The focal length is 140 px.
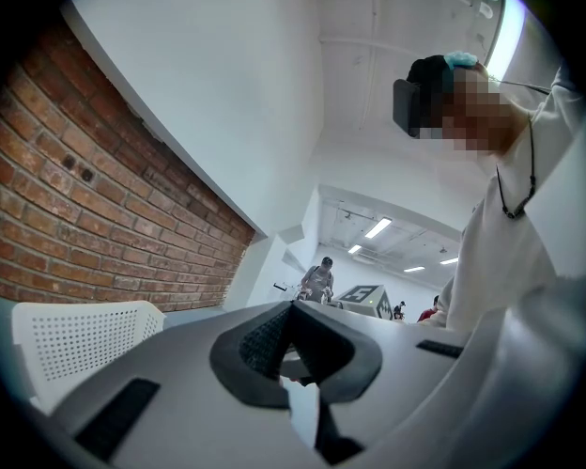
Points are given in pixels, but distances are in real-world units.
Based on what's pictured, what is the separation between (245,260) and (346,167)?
1.108 meters

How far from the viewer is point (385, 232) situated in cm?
317.8

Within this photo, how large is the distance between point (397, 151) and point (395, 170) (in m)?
0.254

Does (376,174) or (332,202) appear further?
(332,202)

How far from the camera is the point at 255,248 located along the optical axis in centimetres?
109.4

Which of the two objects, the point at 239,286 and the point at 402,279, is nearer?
the point at 239,286

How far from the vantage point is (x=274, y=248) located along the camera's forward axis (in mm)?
1149

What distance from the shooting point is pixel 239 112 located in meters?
0.433

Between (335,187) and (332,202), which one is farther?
(332,202)

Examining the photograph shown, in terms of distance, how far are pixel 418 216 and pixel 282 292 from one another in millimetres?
1619

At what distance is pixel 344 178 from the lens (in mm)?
1106

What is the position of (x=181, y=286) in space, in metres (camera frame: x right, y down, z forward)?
(-0.561, 0.263, 0.585)

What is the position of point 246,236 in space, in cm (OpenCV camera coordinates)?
(-35.2, 1.4, 104.4)

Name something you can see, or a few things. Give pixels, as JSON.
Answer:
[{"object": "white perforated basket", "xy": [75, 343]}]

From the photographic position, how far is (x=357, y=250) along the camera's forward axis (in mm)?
4516

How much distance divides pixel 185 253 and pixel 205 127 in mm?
540

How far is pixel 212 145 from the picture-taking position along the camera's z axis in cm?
39.9

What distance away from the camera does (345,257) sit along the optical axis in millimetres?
4658
